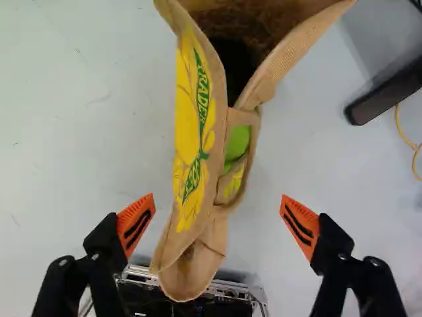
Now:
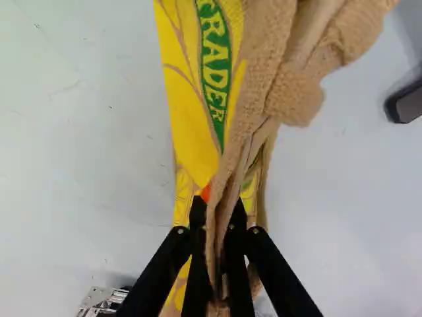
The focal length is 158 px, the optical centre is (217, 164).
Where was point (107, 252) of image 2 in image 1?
hidden
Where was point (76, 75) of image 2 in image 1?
[108, 89]
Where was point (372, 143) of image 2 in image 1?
[336, 141]
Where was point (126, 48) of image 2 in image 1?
[147, 70]
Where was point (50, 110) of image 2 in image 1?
[85, 115]
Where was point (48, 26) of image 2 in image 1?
[86, 51]
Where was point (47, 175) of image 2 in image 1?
[78, 167]
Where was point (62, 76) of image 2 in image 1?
[96, 89]
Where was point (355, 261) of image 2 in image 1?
hidden
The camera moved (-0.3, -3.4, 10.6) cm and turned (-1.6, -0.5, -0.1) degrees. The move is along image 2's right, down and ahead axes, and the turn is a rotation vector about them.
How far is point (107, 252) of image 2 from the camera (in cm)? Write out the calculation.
Match in image 1: hidden, so can't triangulate
Estimated depth ≈ 47.2 cm
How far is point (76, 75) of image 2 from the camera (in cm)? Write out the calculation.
Match in image 1: (108, 89)
Lens distortion: small
Corrected for the turn = (108, 89) rotated by (1.6, 0.5, 0.1) degrees = (109, 84)
Shift in x = 109 − 76 = 33 px
Pixels from centre = 109 − 217 = -108 px
Depth = (focal length × move right − pixels from centre × move ahead) ÷ shift = (158 × (-0.3) − (-108) × 10.6) ÷ 33 = (-47.4 − (-1144.8)) ÷ 33 = 1097.4 ÷ 33 = 33.3 cm
